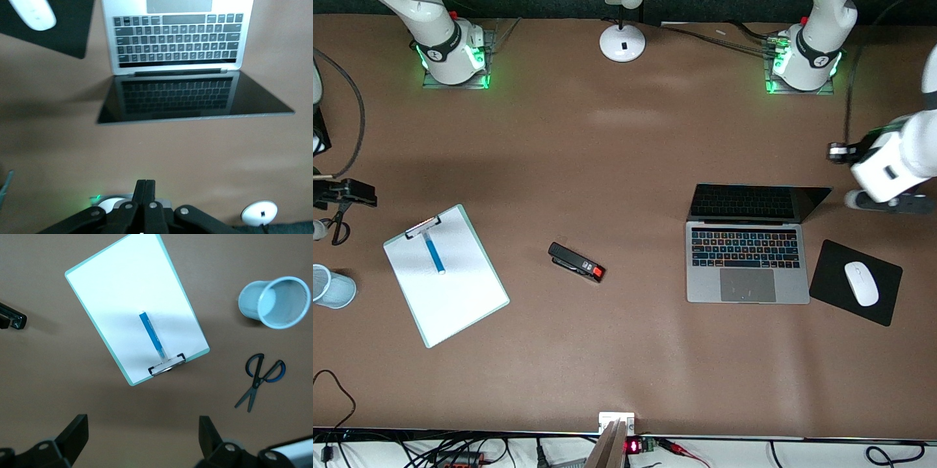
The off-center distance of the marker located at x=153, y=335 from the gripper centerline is 0.1 inches right.
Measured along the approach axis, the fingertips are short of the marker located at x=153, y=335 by 11.1 inches.
